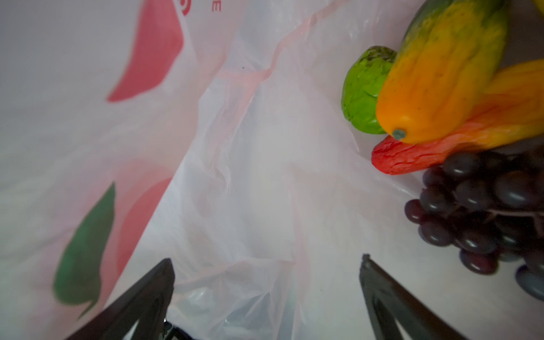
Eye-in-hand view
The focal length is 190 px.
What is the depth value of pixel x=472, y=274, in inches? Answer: ~6.2 inches
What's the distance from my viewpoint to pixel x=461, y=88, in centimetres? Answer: ~9.6 centimetres
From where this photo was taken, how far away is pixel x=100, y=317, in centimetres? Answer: ~6.2 centimetres
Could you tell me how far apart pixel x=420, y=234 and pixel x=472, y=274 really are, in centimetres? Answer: ~6.4 centimetres
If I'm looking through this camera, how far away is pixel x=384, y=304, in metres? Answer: ~0.077 metres
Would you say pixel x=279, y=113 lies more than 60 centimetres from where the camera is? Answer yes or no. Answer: No
